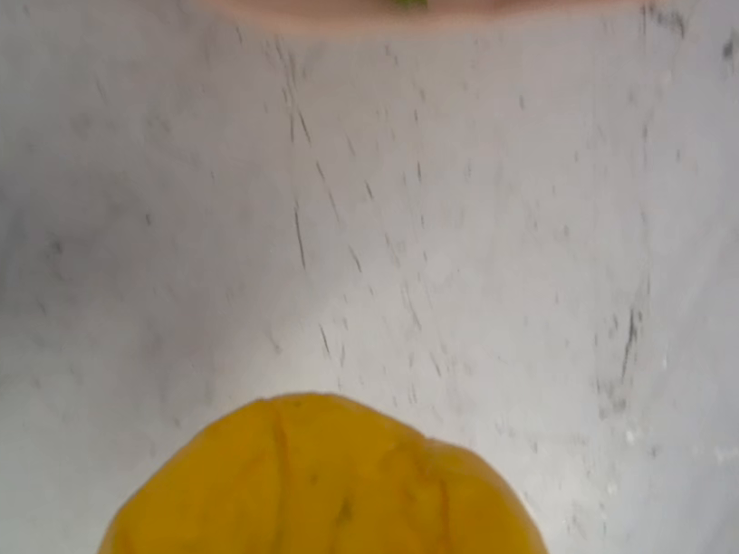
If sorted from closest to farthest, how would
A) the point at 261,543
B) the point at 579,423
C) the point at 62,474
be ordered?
the point at 261,543 < the point at 62,474 < the point at 579,423

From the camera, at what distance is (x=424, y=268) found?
7.86 inches

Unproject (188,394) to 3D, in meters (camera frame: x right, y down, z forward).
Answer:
(-0.057, 0.035, 0.187)

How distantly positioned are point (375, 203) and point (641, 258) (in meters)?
0.093

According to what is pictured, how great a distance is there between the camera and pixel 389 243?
7.80 inches

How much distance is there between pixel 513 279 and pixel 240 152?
0.097 meters

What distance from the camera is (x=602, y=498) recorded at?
208 mm

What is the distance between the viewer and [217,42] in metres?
0.191

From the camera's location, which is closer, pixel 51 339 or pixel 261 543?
pixel 261 543

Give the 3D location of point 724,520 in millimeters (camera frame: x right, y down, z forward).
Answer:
(123, 79, 215)

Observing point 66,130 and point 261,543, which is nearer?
point 261,543

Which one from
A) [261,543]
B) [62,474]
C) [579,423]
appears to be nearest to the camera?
[261,543]

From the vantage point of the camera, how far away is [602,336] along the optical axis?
8.23 inches

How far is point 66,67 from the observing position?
18.3 centimetres

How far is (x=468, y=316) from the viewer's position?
0.202m

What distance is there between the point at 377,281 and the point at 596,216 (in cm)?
7.7

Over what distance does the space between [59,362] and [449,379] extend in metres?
0.123

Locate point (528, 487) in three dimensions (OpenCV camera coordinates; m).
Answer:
(0.053, 0.066, 0.204)

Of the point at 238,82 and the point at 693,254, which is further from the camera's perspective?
the point at 693,254

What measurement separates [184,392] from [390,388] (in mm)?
66

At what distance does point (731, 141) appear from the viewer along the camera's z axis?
8.56 inches

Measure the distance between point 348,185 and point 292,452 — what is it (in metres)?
0.129

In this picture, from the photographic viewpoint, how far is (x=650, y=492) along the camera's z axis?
211mm
